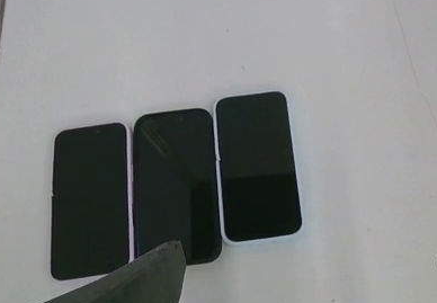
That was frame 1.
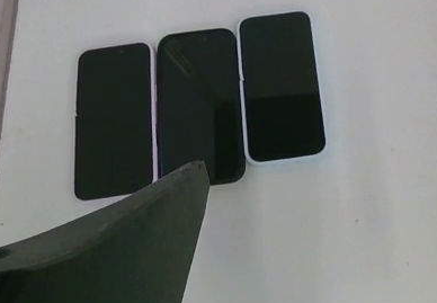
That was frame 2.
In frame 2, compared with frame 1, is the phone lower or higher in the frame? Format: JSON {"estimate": "higher"}
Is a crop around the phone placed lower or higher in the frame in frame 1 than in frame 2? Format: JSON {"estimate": "lower"}
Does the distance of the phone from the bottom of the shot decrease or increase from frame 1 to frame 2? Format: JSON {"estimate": "increase"}
